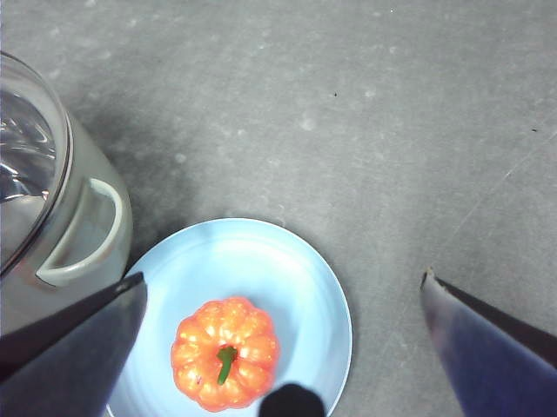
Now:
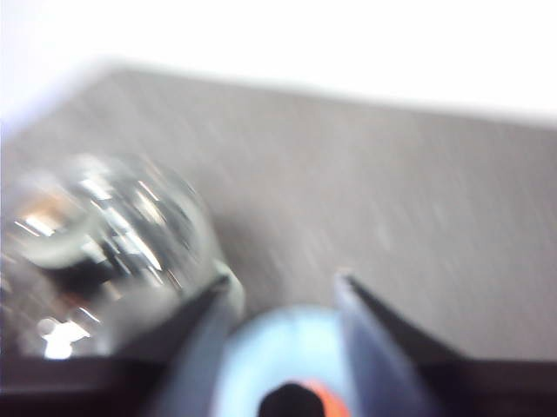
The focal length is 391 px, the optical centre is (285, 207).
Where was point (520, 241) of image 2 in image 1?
[450, 122]
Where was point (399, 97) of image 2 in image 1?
out of view
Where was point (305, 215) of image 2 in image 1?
[216, 106]
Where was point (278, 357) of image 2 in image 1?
[195, 276]
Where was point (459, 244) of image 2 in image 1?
[389, 129]
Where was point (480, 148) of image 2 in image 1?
[412, 13]
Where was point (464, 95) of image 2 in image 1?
out of view
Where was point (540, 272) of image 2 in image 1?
[469, 154]
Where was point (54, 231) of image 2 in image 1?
out of view
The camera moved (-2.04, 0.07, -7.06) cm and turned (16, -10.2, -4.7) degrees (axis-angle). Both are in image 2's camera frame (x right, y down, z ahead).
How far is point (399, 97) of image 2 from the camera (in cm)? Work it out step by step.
Same point in image 1: out of view, so can't triangulate
Depth by eye: about 73.2 cm
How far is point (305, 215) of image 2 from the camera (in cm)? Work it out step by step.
Same point in image 1: (216, 106)
Lens distortion: small
With the camera's turn undone = (216, 106) rotated by (-16, 10.2, 4.7) degrees = (291, 216)
Shift in x = 291 - 305 = -14 px
Pixels from centre = 291 - 285 = 6 px
Depth = (focal length * move right - pixels from centre * move ahead) / shift = (391 * (-2.04) - 6 * (-7.06)) / (-14) = (-797.64 - (-42.36)) / (-14) = -755.28 / (-14) = 53.9 cm
